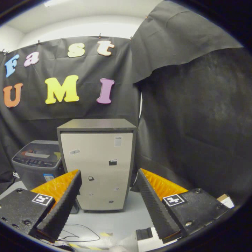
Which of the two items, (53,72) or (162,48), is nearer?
(162,48)

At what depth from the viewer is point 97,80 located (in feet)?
3.39

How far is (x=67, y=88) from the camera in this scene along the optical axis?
94.7 cm

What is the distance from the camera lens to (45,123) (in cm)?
95.2

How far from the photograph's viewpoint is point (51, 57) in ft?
2.60

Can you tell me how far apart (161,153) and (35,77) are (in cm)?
152.1

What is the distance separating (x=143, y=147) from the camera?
1124 mm

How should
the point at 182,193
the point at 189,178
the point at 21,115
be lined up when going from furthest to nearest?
the point at 21,115, the point at 189,178, the point at 182,193

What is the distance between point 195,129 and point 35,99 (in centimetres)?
140.9

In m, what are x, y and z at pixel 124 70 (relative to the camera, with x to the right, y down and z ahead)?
(-0.002, -0.686, 1.081)

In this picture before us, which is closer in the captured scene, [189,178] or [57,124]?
[189,178]

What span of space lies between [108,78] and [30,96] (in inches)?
34.48

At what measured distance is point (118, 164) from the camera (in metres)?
0.56

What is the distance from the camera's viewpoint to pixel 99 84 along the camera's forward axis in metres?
1.05

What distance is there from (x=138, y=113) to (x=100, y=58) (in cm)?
79.3

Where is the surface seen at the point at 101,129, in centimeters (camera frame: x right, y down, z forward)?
(-10.6, 2.0, 48.5)

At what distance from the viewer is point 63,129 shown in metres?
0.45
